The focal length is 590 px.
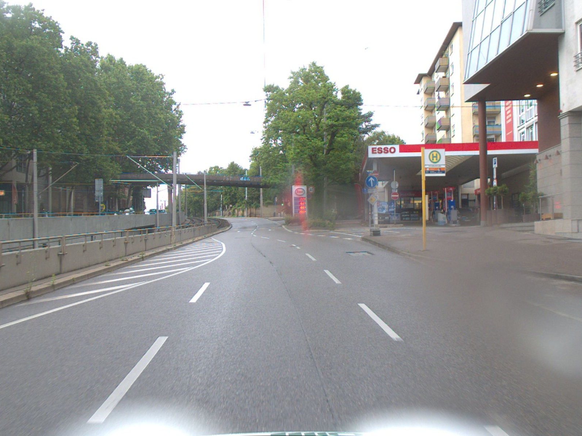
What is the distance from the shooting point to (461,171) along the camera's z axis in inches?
2469

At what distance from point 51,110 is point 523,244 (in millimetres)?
45869

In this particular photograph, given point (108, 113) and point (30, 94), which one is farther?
point (108, 113)

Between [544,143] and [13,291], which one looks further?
[544,143]

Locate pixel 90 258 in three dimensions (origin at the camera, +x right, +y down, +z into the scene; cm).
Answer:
(-554, 105, 1615)

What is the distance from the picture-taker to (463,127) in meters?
75.9

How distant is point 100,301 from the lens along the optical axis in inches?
406

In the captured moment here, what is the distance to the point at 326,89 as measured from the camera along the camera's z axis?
50201 millimetres

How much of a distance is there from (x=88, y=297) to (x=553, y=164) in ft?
83.2

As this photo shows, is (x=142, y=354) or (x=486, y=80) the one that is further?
(x=486, y=80)

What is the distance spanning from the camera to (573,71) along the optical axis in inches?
823

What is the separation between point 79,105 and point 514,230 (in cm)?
4949

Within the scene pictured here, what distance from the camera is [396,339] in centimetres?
742

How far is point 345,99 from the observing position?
4738 centimetres

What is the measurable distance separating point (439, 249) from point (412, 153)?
2932cm

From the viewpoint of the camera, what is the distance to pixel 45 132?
58207 mm

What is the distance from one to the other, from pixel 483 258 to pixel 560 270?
3165 millimetres

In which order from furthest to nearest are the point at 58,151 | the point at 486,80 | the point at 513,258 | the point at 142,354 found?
1. the point at 58,151
2. the point at 486,80
3. the point at 513,258
4. the point at 142,354

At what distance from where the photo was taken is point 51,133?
52716 mm

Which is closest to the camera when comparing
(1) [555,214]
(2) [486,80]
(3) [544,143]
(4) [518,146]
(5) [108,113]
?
(1) [555,214]

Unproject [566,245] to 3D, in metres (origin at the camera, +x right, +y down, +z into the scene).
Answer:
(8.24, 0.77, 17.66)

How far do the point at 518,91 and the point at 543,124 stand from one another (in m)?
2.32

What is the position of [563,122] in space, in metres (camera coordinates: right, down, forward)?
(10.02, -3.36, 21.67)
